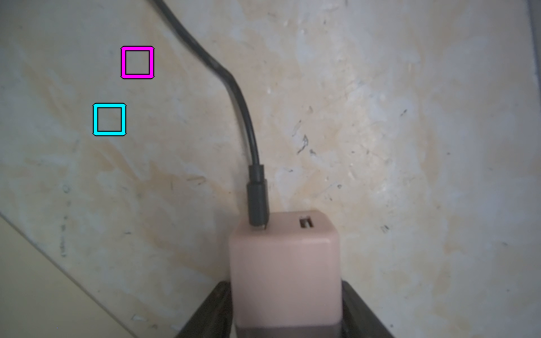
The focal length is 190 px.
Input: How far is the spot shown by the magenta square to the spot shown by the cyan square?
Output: 25 millimeters
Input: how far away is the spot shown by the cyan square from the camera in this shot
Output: 78 millimeters
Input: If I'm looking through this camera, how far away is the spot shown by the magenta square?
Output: 74 millimeters
